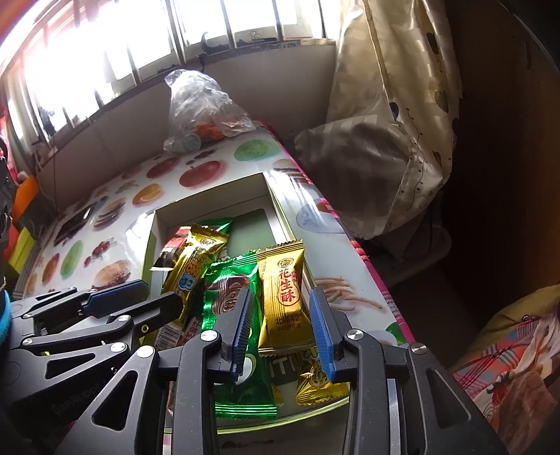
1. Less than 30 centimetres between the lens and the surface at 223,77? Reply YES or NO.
NO
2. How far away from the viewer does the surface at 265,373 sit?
11.1 centimetres.
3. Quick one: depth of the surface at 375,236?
It's about 46.8 centimetres away.
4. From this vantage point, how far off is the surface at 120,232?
I'd estimate 29.1 centimetres.
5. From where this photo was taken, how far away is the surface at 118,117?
I'd say 41.6 centimetres.
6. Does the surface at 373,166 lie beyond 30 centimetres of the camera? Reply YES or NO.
YES
